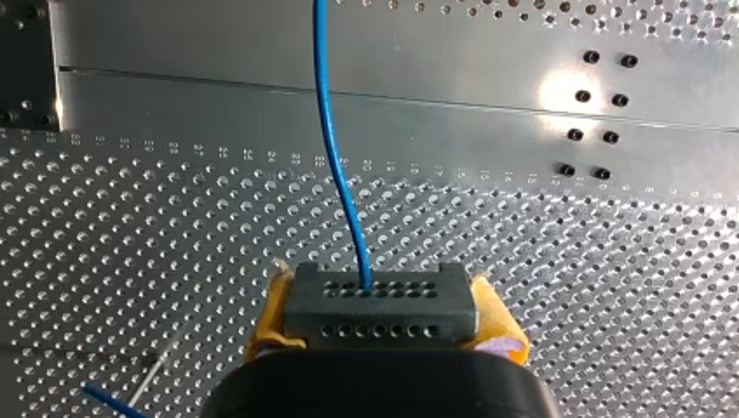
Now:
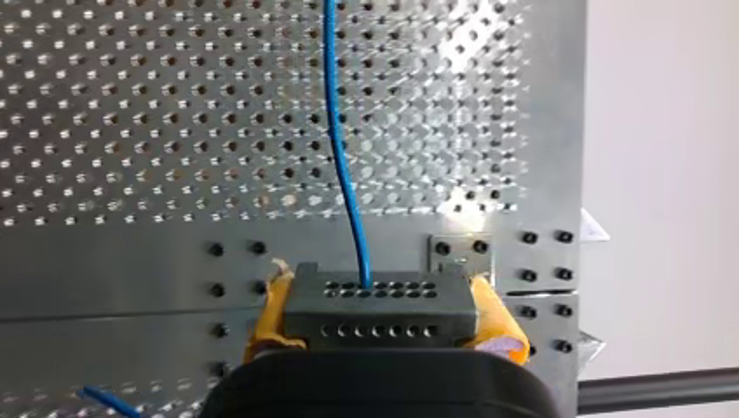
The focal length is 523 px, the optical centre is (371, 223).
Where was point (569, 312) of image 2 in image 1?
out of view
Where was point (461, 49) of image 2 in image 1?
out of view
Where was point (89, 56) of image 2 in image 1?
out of view
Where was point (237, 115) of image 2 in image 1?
out of view
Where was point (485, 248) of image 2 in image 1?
out of view
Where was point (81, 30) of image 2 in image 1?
out of view
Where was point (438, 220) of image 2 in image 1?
out of view
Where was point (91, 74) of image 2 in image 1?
out of view
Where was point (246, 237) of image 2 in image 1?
[619, 50]
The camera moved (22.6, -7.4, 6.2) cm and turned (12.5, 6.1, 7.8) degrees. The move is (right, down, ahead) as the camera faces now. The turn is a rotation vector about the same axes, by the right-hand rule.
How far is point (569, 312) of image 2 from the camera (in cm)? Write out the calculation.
Same point in image 1: out of view, so can't triangulate
Depth by eye ≈ 42.7 cm
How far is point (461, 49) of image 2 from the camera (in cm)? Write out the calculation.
Same point in image 1: out of view, so can't triangulate
Depth by eye ≈ 39.8 cm
